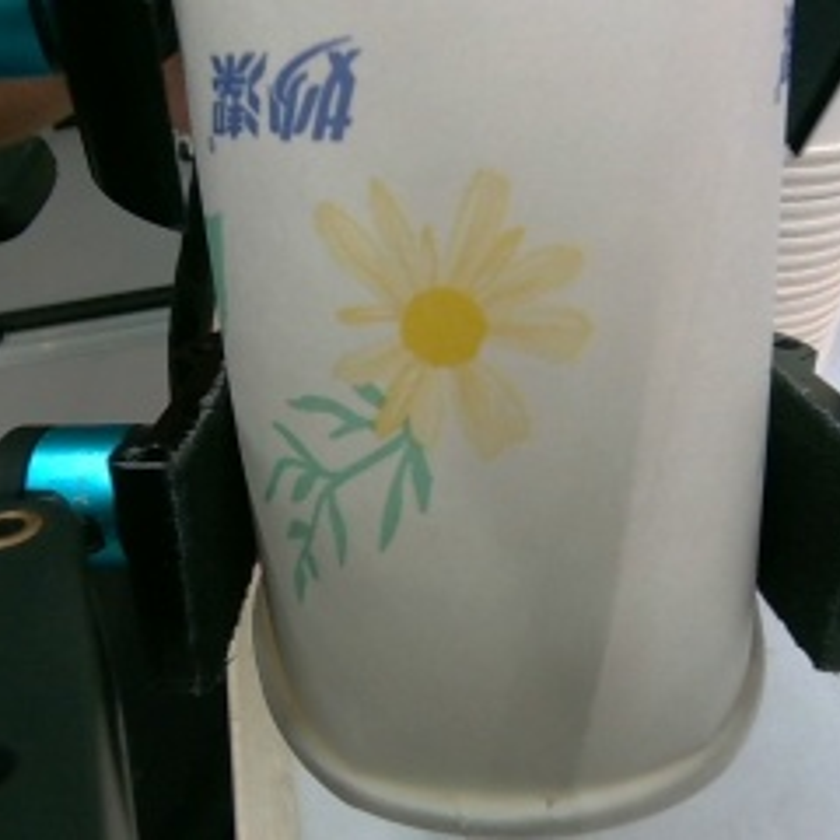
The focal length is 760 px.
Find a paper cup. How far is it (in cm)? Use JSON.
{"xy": [491, 190], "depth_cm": 6.6}
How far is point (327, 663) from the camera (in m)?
0.083
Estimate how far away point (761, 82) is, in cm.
6.9
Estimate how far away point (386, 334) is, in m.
0.071
